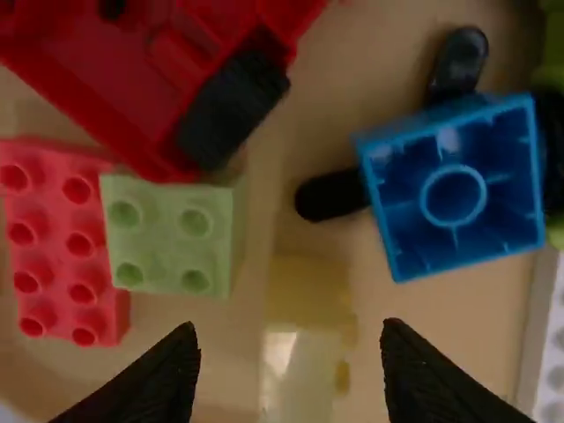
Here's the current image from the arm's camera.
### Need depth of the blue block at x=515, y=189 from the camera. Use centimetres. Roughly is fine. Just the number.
7

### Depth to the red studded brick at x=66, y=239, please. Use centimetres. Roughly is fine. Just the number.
10

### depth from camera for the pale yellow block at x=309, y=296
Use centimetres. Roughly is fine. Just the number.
9

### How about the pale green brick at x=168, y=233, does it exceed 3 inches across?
nope

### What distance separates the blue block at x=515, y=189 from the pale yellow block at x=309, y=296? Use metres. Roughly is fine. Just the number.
0.05

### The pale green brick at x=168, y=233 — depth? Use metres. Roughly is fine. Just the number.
0.09

